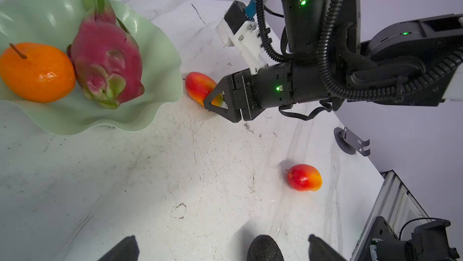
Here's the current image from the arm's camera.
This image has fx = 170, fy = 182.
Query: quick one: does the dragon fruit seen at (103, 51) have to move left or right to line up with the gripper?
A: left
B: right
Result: B
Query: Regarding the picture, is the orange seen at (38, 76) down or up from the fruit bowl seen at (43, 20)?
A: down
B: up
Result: A
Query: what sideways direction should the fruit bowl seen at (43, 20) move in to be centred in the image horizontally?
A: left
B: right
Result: B
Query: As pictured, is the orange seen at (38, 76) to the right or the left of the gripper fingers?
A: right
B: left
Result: B
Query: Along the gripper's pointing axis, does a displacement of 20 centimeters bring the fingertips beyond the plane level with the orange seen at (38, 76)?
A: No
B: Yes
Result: B
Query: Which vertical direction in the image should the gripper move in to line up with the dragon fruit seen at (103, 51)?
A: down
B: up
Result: B
